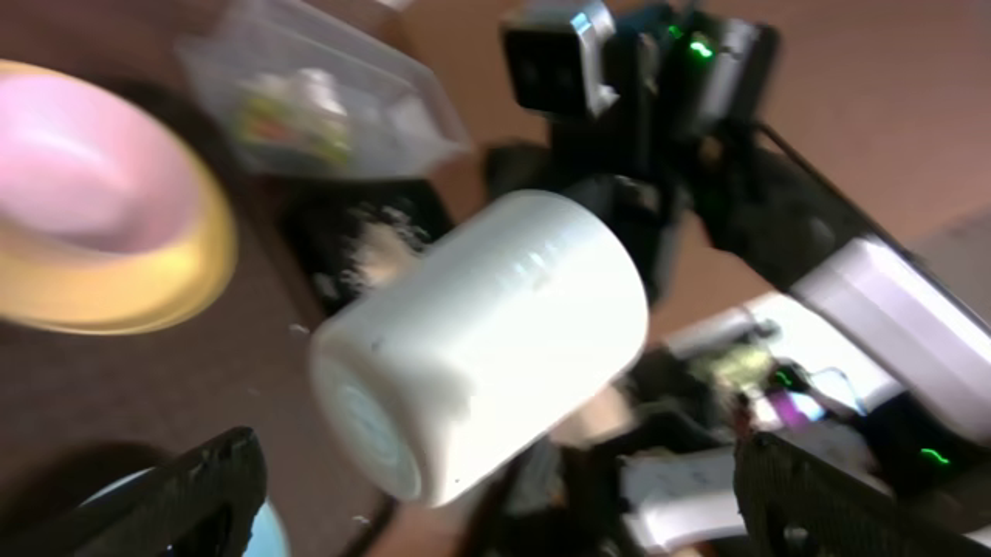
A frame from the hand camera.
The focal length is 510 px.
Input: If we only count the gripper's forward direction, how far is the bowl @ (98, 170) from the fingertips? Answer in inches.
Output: Roughly 10.5in.
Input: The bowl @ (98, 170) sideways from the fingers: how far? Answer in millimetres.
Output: My estimate is 275mm to the left.
